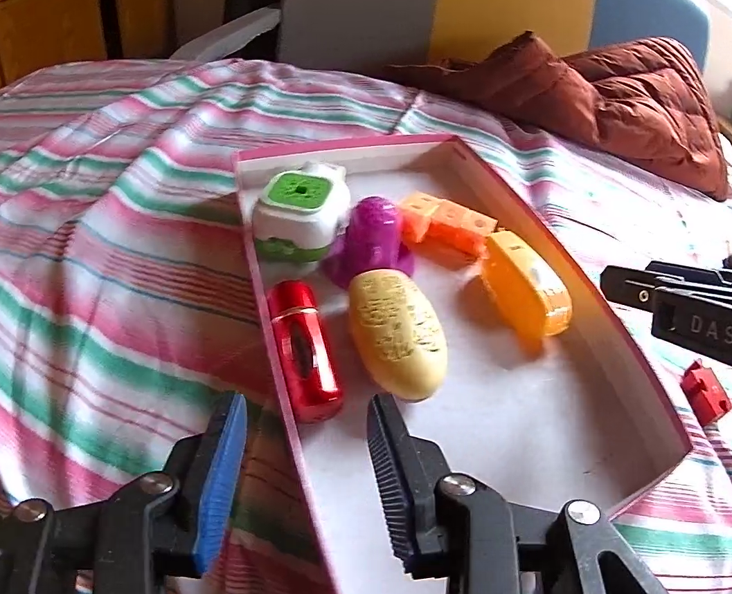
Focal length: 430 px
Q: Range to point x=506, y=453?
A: 187 millimeters
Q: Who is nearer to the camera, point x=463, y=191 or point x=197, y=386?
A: Point x=197, y=386
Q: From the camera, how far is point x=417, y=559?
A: 68 millimeters
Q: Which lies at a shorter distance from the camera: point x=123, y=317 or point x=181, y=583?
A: Point x=181, y=583
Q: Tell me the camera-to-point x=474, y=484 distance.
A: 81 millimeters
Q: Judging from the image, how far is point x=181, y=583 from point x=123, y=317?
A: 149 millimeters
